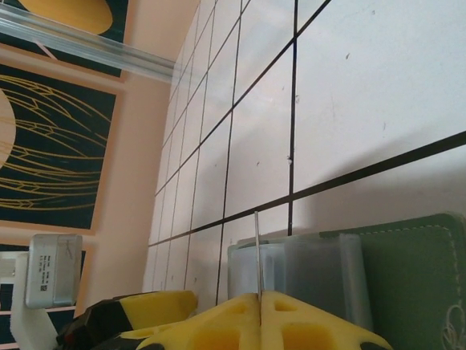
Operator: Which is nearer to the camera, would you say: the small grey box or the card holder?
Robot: the card holder
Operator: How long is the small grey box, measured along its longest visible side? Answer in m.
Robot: 0.041 m
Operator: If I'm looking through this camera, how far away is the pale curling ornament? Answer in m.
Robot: 0.080 m
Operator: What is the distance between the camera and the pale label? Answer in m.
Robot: 0.178 m
